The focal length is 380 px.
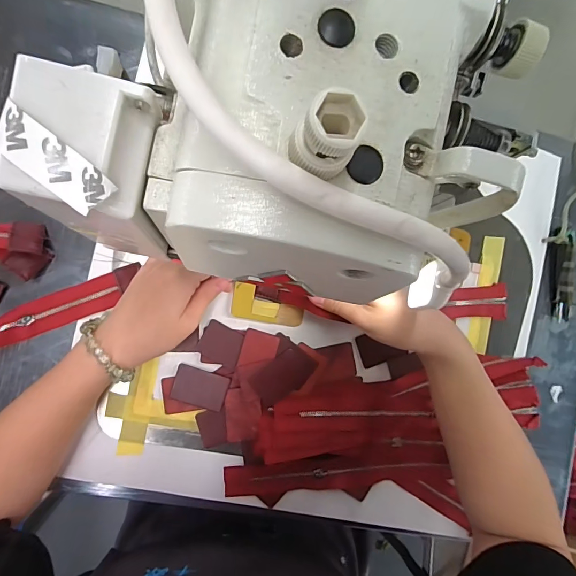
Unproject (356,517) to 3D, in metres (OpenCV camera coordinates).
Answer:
(0.070, 0.236, 0.386)

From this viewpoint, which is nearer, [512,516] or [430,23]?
[430,23]

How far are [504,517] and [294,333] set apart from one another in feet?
0.776

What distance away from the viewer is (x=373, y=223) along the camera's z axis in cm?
12.1

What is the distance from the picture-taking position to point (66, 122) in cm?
12.2

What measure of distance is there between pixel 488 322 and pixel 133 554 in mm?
415

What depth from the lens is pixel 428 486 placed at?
1.324ft

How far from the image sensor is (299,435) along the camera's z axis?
361 millimetres

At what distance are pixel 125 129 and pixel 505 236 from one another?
42.6cm

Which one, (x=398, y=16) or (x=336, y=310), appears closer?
(x=398, y=16)

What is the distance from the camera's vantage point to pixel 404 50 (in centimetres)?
13.3

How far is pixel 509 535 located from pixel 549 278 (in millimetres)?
270

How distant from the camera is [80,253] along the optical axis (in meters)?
0.352

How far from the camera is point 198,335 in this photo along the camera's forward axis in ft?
1.200

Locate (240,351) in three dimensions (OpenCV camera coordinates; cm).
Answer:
(-4.7, 6.2, 36.8)

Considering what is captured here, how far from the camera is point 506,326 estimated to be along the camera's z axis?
1.397ft

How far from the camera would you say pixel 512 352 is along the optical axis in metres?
0.429

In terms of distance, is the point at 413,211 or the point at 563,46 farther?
the point at 563,46

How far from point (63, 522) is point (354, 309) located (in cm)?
121.0

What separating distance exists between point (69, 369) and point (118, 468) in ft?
0.411

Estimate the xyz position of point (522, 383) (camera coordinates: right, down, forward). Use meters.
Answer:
(0.244, 0.101, 0.408)

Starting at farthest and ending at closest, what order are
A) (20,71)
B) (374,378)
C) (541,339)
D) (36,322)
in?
(541,339)
(374,378)
(36,322)
(20,71)

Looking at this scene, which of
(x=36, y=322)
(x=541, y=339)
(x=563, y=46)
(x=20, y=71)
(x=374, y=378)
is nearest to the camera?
(x=20, y=71)
